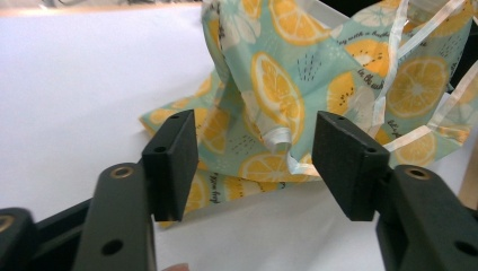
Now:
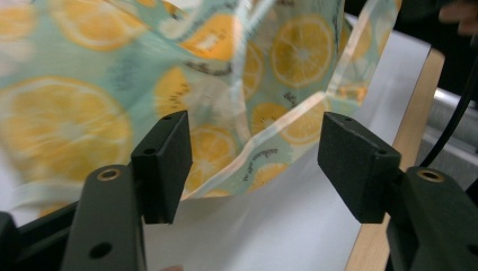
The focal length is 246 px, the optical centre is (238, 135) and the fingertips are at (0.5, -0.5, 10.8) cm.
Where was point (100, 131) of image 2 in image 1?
[285, 108]
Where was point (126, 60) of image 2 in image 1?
[312, 56]
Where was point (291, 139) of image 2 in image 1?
[401, 159]
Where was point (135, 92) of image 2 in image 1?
[312, 83]
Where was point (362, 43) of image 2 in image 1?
[469, 91]
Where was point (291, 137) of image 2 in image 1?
[402, 157]
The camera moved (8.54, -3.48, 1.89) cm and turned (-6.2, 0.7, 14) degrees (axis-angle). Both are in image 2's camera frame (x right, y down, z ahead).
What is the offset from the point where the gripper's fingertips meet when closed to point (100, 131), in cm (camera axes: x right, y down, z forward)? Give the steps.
Same point in image 1: (285, 108)
Lens distortion: small
Corrected for the turn = (285, 108) rotated by (6.2, -0.7, -14) degrees = (272, 70)
Parallax in x = 272 − 100 = 172 px
Pixels from centre = 272 − 238 = 34 px
Depth = (focal length × move right − pixels from centre × move ahead) / parallax = (246 × 8.54 − 34 × 1.89) / 172 = (2100.84 − 64.26) / 172 = 2036.58 / 172 = 11.8 cm
Right of the camera = (x − centre x) × depth / focal length = (100 − 238) × 11.8 / 246 = -6.6 cm
Down from the camera = (y − centre y) × depth / focal length = (131 − 135) × 11.8 / 246 = -0.2 cm
Offset = (right, down, depth) − fingertips = (-6.6, -0.2, 11.8) − (0.5, -0.5, 10.8) = (-7.1, 0.3, 1.0) cm
Would the fingertips close on that exact spot? no
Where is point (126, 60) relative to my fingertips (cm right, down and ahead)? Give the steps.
Same point in image 1: (312, 56)
Lens distortion: small
Corrected for the turn = (312, 56) rotated by (6.2, -0.7, -14) degrees = (287, 10)
Parallax in x = 287 − 126 = 161 px
Pixels from centre = 287 − 238 = 49 px
Depth = (focal length × move right − pixels from centre × move ahead) / parallax = (246 × 8.54 − 49 × 1.89) / 161 = (2100.84 − 92.61) / 161 = 2008.23 / 161 = 12.5 cm
Right of the camera = (x − centre x) × depth / focal length = (126 − 238) × 12.5 / 246 = -5.7 cm
Down from the camera = (y − centre y) × depth / focal length = (60 − 135) × 12.5 / 246 = -3.8 cm
Offset = (right, down, depth) − fingertips = (-5.7, -3.8, 12.5) − (0.5, -0.5, 10.8) = (-6.2, -3.3, 1.7) cm
Would the fingertips close on that exact spot? no
